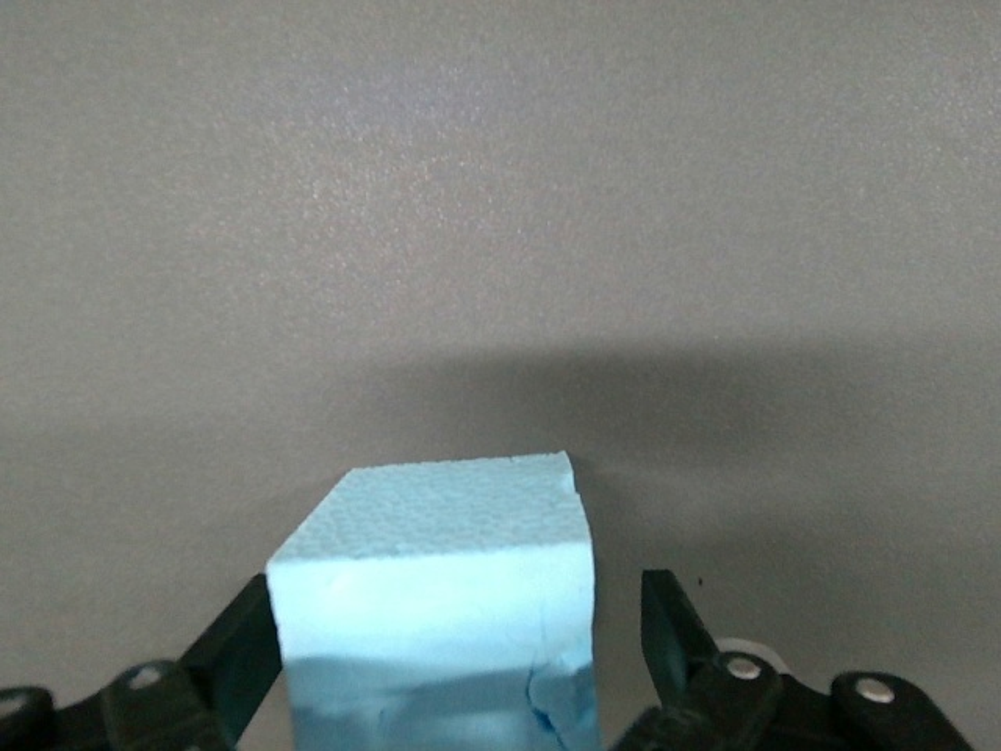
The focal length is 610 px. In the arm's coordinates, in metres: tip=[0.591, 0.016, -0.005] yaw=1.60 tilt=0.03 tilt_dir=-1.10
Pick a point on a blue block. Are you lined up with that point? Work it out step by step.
Blue block: pixel (435, 604)
Spot straight below the gripper: (467, 611)
Error right in the picture ≈ 0.000 m
Error up in the picture ≈ 0.028 m
Picture right, in the arm's axes = (cos(yaw), sin(yaw)) = (cos(1.60), sin(1.60)) = (-0.029, 1.000)
Picture up, in the arm's axes = (-sin(yaw), cos(yaw)) = (-1.000, -0.029)
Move = error right · picture right + error up · picture up = 0.000 · (-0.029, 1.000) + 0.028 · (-1.000, -0.029) = (-0.028, -0.001) m
Goal = tip + move = (0.591, 0.016) + (-0.028, -0.001) = (0.563, 0.015) m
Length of the move = √((-0.028)² + (-0.001)²) = 0.028 m
Lined up (within 0.02 m)? 0.028 ≥ 0.02, so no
